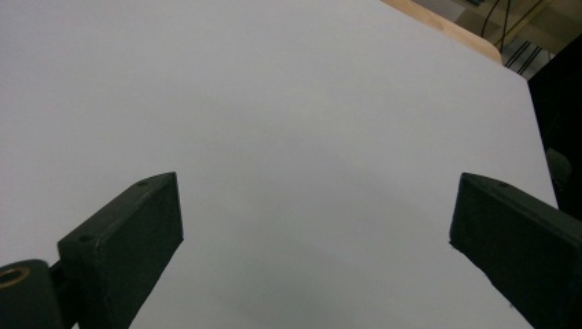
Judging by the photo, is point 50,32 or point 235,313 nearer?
point 235,313

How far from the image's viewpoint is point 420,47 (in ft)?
1.019

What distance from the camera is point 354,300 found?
0.152 meters

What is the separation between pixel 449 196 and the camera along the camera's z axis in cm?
21.0

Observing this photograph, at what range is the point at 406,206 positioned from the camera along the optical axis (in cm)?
19.4

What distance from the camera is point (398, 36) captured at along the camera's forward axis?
1.015ft

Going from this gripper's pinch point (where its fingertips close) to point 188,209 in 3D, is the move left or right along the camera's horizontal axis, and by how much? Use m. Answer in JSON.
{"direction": "left", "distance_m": 0.060}

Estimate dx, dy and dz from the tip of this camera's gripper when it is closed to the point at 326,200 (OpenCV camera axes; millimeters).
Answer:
(12, 15, 65)

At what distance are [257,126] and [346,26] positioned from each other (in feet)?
0.538

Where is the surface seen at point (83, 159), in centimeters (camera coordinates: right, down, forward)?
(-10.4, -0.2, 14.8)

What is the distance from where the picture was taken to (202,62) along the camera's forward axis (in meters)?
0.207

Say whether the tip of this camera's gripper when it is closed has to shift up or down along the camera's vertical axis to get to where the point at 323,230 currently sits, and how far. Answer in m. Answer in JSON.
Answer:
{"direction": "down", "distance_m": 0.031}

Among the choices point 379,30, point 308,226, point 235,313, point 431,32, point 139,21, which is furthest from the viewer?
point 431,32

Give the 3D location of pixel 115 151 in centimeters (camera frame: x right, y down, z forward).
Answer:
(-9.1, -0.7, 15.6)

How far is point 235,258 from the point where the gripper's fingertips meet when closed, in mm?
63

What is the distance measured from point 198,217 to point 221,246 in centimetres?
1.9

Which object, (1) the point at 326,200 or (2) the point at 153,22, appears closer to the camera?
(1) the point at 326,200

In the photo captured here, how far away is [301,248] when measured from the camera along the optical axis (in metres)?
0.158

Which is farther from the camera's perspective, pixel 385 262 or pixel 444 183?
pixel 444 183

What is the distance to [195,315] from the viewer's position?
0.128 metres

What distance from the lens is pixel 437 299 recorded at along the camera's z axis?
0.166 m

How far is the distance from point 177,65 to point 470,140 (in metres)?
0.238

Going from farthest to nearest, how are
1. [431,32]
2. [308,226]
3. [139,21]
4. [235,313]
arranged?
[431,32], [139,21], [308,226], [235,313]

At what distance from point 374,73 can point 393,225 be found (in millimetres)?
142

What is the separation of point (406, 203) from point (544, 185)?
0.149 meters

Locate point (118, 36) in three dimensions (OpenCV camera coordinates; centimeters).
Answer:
(-11.4, -8.5, 19.7)

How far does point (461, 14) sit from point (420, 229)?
1.448 m
